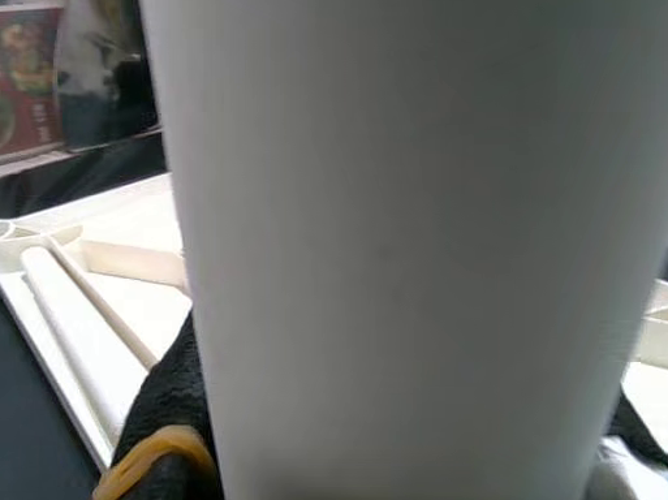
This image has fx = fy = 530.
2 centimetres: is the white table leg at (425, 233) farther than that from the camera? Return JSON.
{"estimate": true}
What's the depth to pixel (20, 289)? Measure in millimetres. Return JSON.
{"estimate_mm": 378}
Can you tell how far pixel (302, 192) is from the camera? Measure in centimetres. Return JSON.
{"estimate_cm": 4.6}
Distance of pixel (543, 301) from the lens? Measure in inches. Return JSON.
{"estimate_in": 1.9}
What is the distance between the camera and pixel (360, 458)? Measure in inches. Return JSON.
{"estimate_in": 2.3}
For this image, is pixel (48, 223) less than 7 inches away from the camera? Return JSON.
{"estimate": false}
